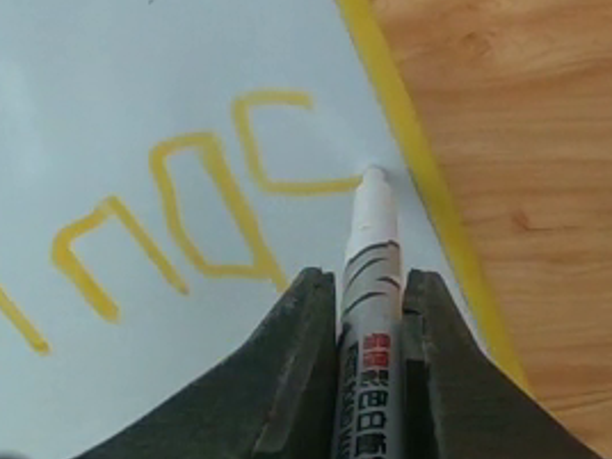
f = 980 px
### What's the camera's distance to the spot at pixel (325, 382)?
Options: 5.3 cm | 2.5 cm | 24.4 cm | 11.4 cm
11.4 cm

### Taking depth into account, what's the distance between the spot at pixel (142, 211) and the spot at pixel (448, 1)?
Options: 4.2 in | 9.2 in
9.2 in

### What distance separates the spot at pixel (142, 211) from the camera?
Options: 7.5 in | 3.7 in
7.5 in

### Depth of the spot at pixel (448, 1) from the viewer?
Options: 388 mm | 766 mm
388 mm

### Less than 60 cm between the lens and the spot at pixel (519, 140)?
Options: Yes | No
Yes

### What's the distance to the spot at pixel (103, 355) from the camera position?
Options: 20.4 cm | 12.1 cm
20.4 cm

